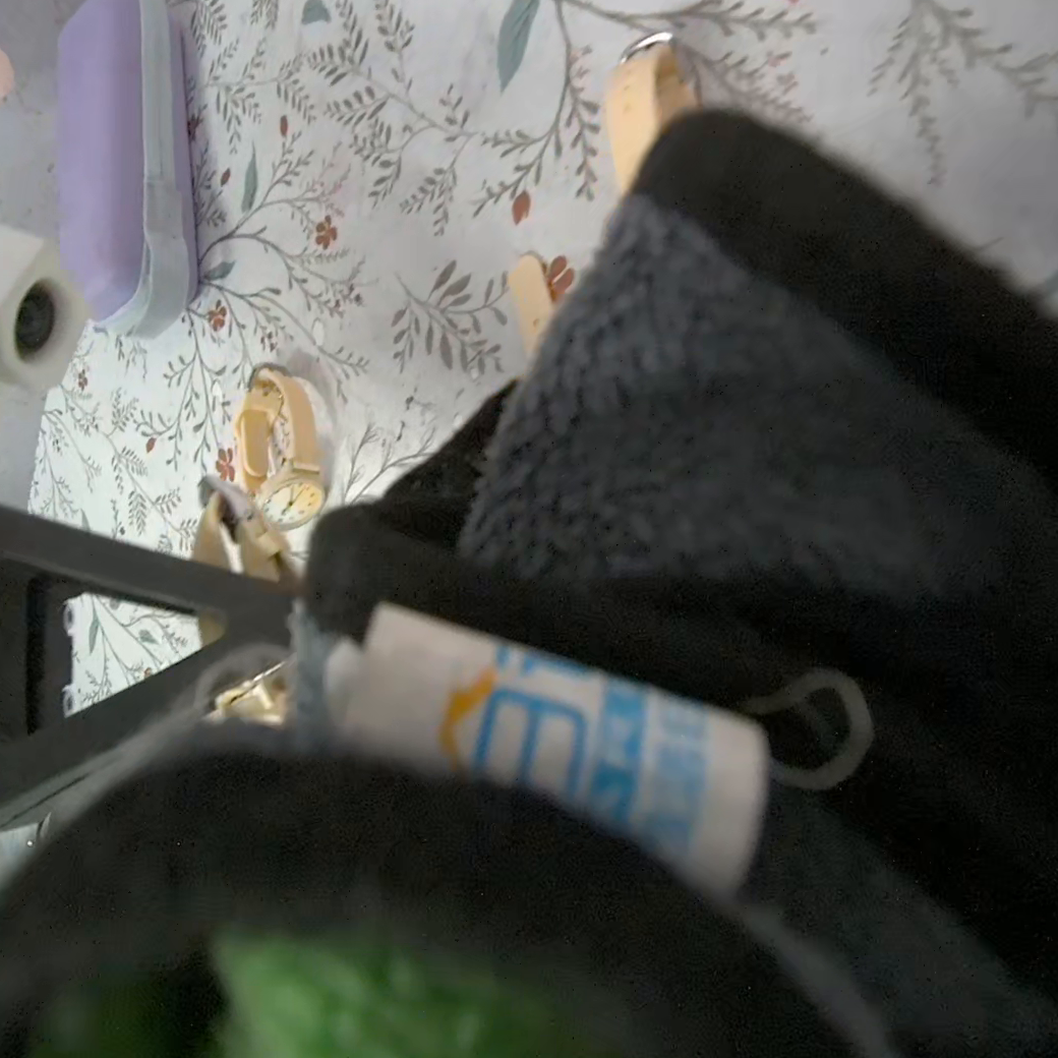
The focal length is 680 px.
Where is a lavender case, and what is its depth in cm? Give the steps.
Position in the image: (129, 256)
Endpoints: (57, 162), (187, 153)
Apparent span = √((187 − 57)² + (162 − 153)²) = 130 px
Real span ≈ 7.2 cm
Depth = focal length × real span ÷ apparent span = 680 × 7.2 ÷ 130 = 37.7 cm
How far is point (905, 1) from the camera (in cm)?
17.8
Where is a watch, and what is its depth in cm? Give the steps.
Position in the image: (279, 464)
Endpoints: (262, 366), (291, 529)
Apparent span = √((291 − 262)² + (529 − 366)²) = 166 px
Real span ≈ 7.4 cm
Depth = focal length × real span ÷ apparent span = 680 × 7.4 ÷ 166 = 30.3 cm
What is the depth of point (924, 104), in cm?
17.6
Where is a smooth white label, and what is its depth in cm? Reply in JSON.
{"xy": [577, 727], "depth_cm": 5.9}
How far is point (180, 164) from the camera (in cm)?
37.7
